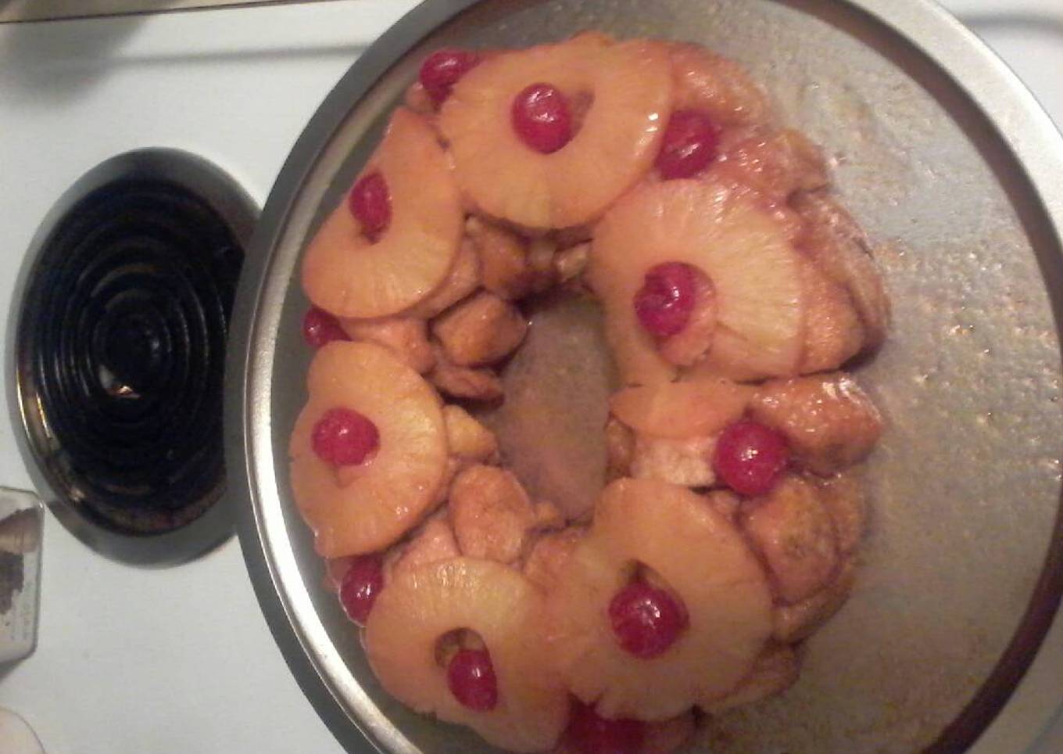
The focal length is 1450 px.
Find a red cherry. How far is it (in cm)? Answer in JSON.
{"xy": [646, 619], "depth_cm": 48.4}
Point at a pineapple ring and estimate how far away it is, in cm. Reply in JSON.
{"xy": [690, 574], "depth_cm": 48.3}
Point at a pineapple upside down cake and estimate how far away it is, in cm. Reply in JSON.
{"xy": [673, 432], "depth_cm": 50.2}
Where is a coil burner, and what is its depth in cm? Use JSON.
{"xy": [133, 352], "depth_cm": 71.1}
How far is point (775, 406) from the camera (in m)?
0.495
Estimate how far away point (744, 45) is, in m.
0.538
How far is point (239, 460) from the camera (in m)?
0.621
